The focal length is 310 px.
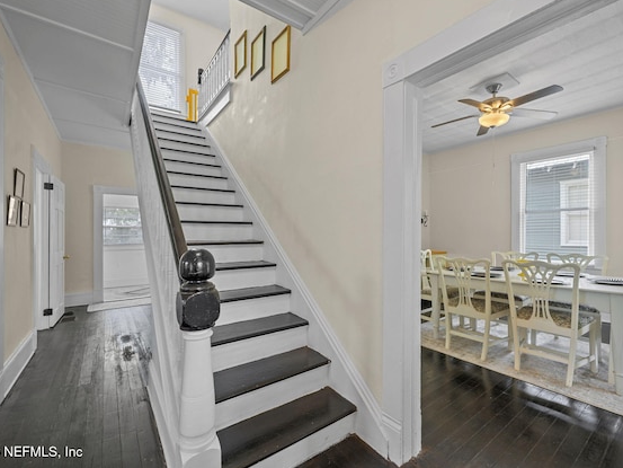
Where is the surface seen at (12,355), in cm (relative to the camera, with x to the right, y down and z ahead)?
(-237, 97, 254)

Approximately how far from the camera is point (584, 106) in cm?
377

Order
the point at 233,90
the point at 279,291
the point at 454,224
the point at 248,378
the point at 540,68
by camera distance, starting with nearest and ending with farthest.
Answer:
the point at 248,378 < the point at 279,291 < the point at 540,68 < the point at 233,90 < the point at 454,224

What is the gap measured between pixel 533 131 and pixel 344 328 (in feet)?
15.1

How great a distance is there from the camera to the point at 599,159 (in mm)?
3924

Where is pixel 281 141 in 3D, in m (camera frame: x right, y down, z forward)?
(-0.26, -0.81, 2.75)

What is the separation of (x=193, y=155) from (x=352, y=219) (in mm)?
2783

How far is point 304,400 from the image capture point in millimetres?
1887

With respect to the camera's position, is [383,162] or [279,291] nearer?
[383,162]

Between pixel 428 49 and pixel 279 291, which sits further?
pixel 279 291

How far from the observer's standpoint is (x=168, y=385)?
160cm

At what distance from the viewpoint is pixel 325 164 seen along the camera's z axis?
86.1 inches

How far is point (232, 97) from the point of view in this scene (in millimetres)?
3778

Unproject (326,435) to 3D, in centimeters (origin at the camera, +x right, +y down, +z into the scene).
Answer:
(8, 111, 172)

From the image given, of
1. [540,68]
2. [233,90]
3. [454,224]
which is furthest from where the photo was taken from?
[454,224]

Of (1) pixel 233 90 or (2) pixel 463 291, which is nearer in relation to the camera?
(2) pixel 463 291

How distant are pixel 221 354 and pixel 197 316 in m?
0.92

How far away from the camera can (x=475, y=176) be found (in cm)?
540

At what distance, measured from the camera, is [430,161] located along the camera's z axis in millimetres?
6094

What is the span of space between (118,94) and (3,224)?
1.80 metres

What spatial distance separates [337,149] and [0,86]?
7.71 ft

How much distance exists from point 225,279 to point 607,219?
186 inches

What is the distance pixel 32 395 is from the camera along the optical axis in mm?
2296
